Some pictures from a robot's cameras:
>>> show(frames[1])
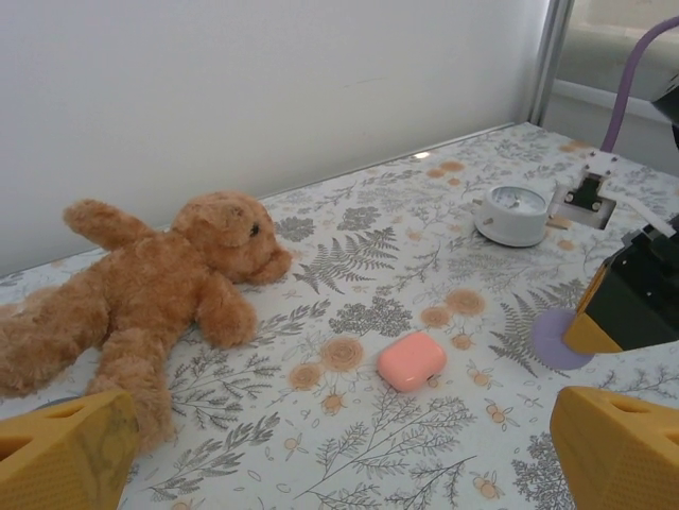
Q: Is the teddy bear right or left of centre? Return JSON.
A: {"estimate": "left"}
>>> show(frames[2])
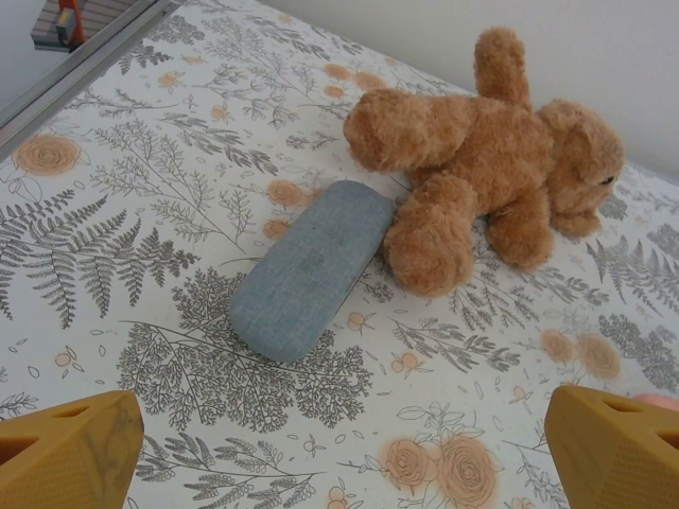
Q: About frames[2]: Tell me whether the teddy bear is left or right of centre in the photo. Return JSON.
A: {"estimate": "right"}
